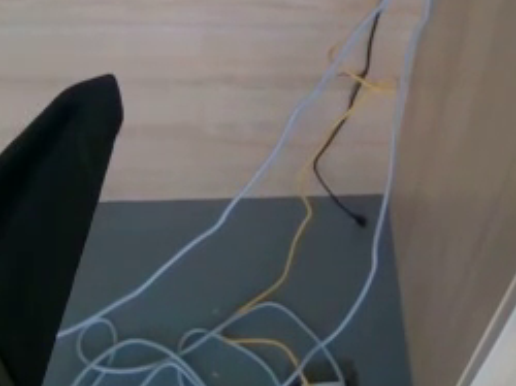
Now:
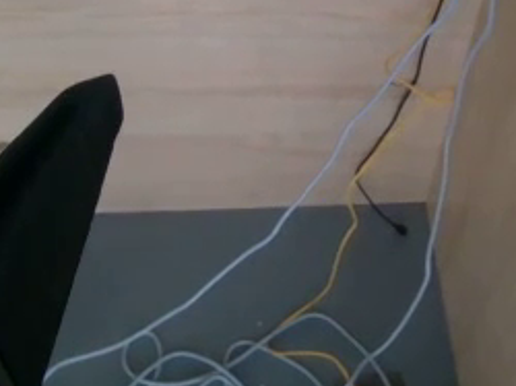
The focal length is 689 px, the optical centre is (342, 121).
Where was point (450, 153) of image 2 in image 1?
[403, 144]
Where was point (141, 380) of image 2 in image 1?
[94, 366]
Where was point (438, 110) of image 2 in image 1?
[391, 100]
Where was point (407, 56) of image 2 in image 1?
[347, 45]
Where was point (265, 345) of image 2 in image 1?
[219, 333]
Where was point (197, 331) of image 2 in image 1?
[151, 318]
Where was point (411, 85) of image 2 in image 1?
[360, 77]
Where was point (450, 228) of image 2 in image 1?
[403, 218]
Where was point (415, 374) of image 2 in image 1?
[366, 363]
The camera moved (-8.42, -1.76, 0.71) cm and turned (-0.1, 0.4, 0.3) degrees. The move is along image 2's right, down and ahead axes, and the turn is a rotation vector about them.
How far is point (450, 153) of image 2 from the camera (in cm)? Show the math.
Match in image 1: (403, 144)
Lens distortion: small
Corrected for the turn = (403, 144) rotated by (0.1, -0.4, -0.3) degrees = (398, 142)
Parallax in x = 398 - 450 = -52 px
Pixels from centre = 398 - 342 = 56 px
Depth = (focal length * move right - pixels from centre * move ahead) / parallax = (689 * (-8.42) - 56 * 0.71) / (-52) = (-5801.38 - 39.76) / (-52) = -5841.14 / (-52) = 112.3 cm
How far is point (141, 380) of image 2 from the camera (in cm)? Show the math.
Match in image 1: (94, 366)
Lens distortion: small
Corrected for the turn = (94, 366) rotated by (0.1, -0.4, -0.3) degrees = (90, 367)
Parallax in x = 90 - 141 = -51 px
Pixels from centre = 90 - 342 = -252 px
Depth = (focal length * move right - pixels from centre * move ahead) / parallax = (689 * (-8.42) - (-252) * 0.71) / (-51) = (-5801.38 - (-178.92)) / (-51) = -5622.46 / (-51) = 110.2 cm
